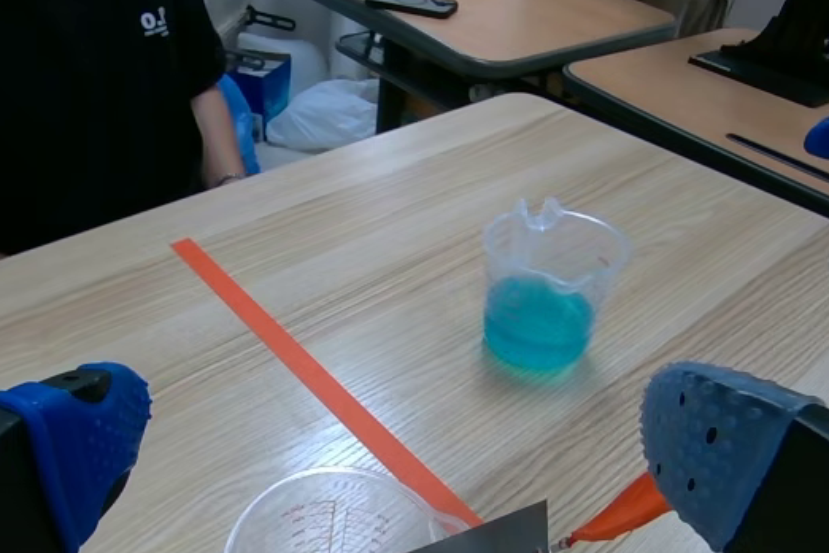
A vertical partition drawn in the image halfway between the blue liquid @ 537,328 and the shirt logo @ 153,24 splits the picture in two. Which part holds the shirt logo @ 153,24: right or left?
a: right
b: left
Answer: b
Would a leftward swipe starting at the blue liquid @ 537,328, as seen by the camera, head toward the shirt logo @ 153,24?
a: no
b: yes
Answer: b
